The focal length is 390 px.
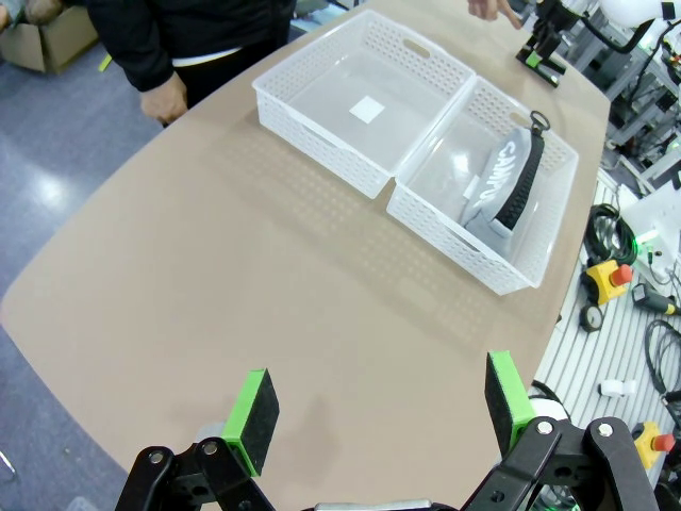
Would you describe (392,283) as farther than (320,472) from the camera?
Yes

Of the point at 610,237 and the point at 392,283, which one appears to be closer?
the point at 392,283

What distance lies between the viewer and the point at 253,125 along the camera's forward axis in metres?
0.51

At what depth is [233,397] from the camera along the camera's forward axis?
375 mm

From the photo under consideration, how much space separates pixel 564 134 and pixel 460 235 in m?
0.46

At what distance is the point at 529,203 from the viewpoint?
1.840 feet

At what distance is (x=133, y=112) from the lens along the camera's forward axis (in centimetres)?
152.6

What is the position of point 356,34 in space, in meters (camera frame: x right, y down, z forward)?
(0.023, -0.379, 0.570)

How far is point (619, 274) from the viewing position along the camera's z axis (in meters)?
0.63

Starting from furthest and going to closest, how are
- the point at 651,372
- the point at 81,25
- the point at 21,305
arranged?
the point at 81,25 > the point at 651,372 > the point at 21,305

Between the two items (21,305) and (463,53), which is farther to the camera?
(463,53)

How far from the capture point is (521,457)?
76mm

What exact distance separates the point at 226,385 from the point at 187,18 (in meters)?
0.56

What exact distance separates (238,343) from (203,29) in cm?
51.3

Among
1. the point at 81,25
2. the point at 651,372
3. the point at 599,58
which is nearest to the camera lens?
the point at 651,372

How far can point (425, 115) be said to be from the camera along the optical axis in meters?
0.58

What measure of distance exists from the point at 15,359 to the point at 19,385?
0.10m

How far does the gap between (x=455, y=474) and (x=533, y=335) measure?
21.4 cm

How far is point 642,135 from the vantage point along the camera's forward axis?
2055 millimetres

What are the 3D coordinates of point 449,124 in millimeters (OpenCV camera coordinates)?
(168, -216, 568)

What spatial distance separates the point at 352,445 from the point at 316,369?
0.09m

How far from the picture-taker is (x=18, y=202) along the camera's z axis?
49.43 inches

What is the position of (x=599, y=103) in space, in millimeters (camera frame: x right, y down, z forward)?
(648, -398, 768)
